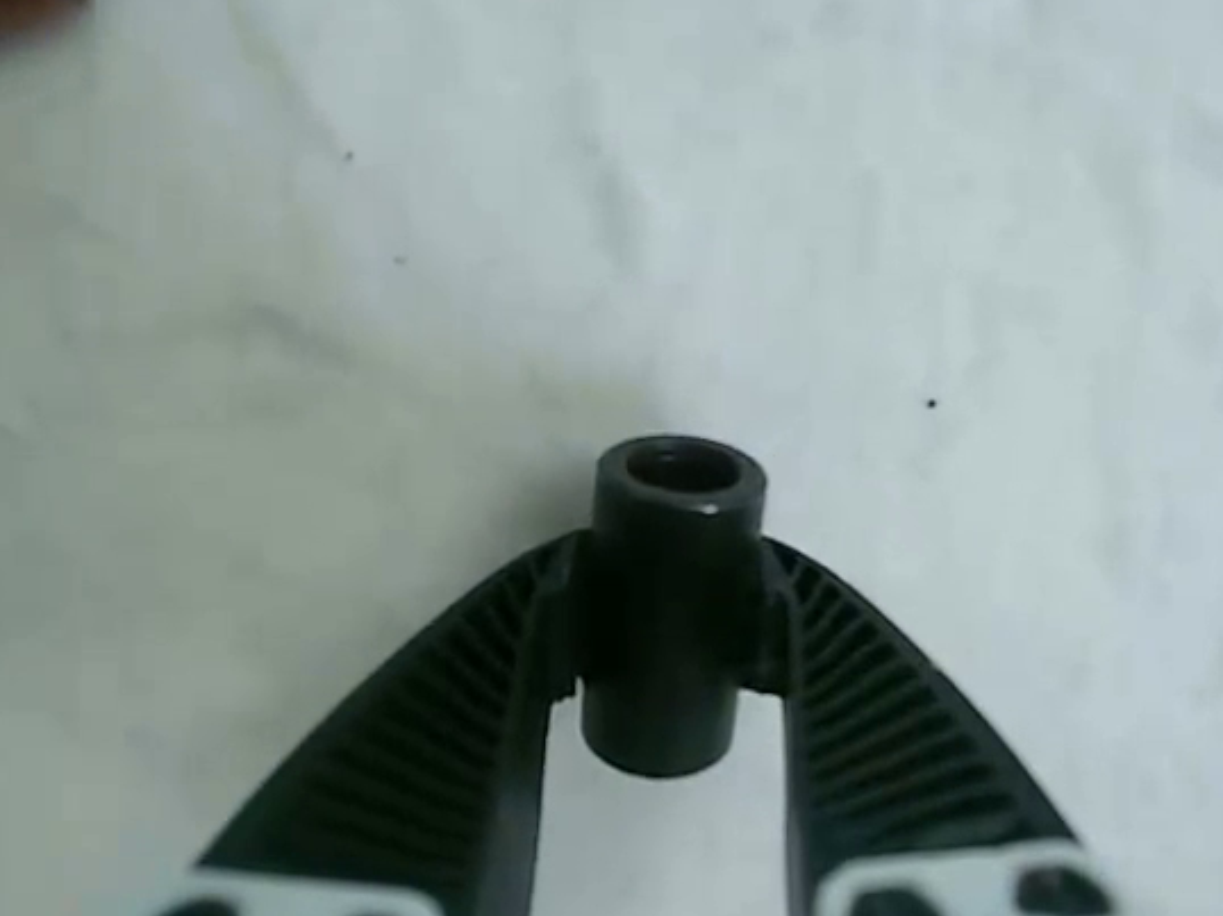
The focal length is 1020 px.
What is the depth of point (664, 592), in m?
0.12
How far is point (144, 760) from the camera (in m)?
0.14
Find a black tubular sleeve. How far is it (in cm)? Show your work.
Location: (667, 662)
Opposite edges: (680, 437), (680, 776)
Span in pixels = 776 - 437 = 339 px
True span ≈ 4.3 cm
Depth = focal length * true span / span in pixels = 1020 * 4.3 / 339 = 12.9 cm
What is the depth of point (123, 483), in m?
0.14
